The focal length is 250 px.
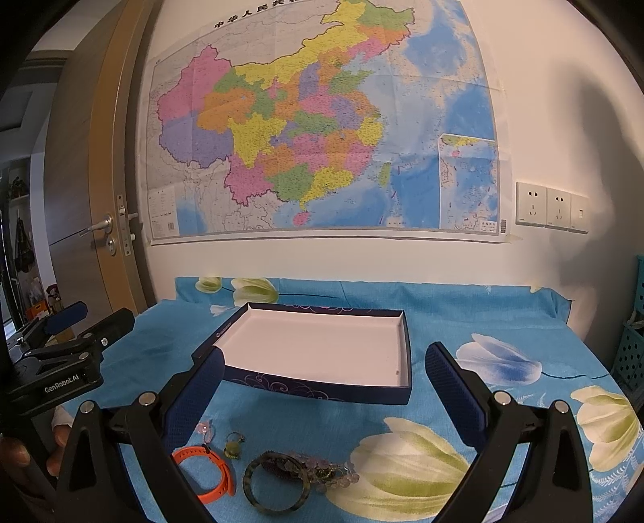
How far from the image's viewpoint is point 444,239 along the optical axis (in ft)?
1.455

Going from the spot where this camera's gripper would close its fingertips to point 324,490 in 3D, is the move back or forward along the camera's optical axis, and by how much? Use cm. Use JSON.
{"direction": "forward", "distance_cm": 3.0}

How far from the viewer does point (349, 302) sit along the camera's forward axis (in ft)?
1.631

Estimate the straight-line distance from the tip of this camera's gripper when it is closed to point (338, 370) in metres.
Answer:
0.215

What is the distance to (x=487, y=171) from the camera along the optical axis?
0.374 meters

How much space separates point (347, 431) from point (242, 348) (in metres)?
0.224

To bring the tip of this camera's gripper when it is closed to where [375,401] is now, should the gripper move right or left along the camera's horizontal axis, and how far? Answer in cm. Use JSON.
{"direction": "right", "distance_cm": 5.9}

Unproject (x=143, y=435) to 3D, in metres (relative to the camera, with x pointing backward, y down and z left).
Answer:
(-0.043, 0.043, 0.049)

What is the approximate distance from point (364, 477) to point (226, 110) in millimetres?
688

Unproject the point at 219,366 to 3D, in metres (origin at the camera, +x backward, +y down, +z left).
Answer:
(-0.096, 0.038, 0.045)

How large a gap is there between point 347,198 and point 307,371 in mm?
324

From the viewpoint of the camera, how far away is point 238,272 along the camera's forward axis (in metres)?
0.577

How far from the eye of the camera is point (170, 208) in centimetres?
56.9

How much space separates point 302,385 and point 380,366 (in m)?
0.117

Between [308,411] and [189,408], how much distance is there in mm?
218

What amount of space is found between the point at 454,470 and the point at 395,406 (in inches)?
4.30

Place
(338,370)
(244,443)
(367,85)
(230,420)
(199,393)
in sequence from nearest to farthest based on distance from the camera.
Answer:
(199,393)
(244,443)
(230,420)
(338,370)
(367,85)

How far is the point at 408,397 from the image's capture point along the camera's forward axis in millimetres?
246

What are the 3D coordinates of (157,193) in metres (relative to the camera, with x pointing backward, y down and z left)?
(-0.564, -0.246, 0.480)

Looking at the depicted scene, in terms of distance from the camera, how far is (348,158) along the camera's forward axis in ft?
1.418

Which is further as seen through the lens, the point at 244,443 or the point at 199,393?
the point at 244,443

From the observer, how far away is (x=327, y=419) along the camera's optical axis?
0.800ft

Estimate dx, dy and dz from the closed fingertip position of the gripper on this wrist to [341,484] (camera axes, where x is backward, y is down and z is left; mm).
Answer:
(-35, 149, -16)

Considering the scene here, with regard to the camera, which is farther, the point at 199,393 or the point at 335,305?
the point at 335,305

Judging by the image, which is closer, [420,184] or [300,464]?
[300,464]

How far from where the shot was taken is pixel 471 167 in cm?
38.1

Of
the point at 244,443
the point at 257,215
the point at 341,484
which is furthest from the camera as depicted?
the point at 257,215
